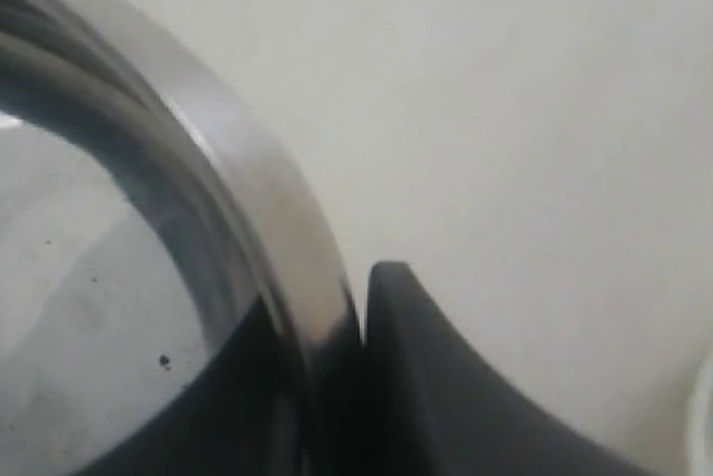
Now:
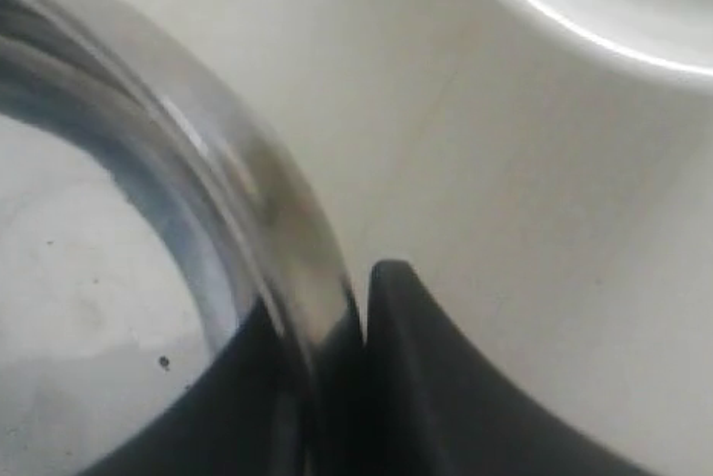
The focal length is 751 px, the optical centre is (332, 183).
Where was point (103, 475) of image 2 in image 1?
on the gripper
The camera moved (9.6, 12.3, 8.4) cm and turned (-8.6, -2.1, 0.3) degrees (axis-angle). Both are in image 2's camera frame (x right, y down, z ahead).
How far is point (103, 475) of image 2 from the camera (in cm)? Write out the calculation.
Match in image 1: it moves with the camera, so can't triangulate
Estimated depth ≈ 6.8 cm
